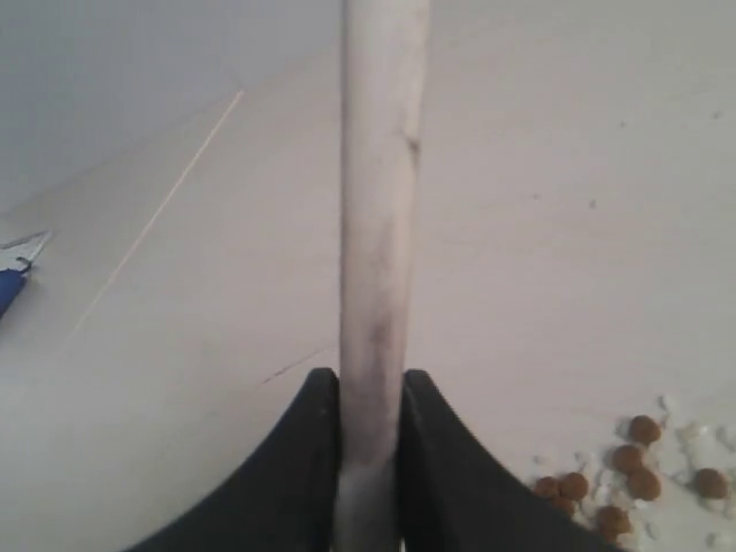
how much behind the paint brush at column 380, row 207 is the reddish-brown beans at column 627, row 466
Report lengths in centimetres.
8.7

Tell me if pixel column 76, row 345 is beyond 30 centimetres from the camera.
yes

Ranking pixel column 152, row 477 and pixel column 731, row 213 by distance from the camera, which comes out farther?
pixel column 152, row 477

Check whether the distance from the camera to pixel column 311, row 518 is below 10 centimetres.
yes

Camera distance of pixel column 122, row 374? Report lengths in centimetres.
42.7

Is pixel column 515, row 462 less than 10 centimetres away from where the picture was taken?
no

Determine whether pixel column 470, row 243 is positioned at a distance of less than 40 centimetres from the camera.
yes

